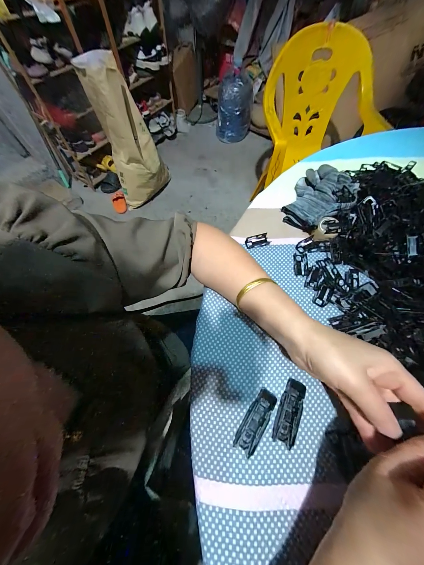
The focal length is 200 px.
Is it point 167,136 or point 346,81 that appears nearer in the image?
point 346,81

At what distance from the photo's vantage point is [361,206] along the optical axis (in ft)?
1.05

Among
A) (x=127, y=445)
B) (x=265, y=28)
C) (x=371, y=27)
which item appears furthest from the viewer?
(x=265, y=28)

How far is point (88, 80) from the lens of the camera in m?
1.03

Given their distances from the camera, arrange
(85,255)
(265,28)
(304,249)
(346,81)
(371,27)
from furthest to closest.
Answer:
1. (265,28)
2. (371,27)
3. (346,81)
4. (304,249)
5. (85,255)

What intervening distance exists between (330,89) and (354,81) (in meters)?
0.12

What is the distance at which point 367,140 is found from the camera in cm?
48.5

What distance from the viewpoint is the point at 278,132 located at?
104.9cm

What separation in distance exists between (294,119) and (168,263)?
136.5 cm

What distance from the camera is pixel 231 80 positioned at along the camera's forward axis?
1.62m

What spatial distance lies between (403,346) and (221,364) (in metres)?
0.22

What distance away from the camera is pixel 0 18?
0.90 m

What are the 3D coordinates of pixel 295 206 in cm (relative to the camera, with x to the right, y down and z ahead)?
(14.9, -13.6, 35.8)

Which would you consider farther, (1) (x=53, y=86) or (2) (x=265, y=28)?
(2) (x=265, y=28)

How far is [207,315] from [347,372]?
0.569ft

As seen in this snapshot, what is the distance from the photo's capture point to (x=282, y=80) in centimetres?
100.8

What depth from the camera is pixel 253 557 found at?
18.7 cm

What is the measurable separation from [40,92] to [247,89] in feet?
4.94

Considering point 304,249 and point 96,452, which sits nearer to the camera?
point 96,452

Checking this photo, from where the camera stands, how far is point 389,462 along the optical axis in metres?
0.15

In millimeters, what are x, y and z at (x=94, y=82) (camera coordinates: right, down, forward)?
(-597, -1016, 1003)

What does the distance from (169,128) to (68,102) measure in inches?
35.26

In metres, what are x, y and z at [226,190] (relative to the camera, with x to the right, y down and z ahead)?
(0.125, -0.805, 1.743)
